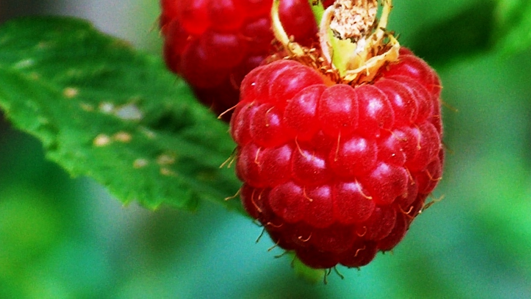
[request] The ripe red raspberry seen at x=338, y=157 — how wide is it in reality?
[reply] 0.7 inches
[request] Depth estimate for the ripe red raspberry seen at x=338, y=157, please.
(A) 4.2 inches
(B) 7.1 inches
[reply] A
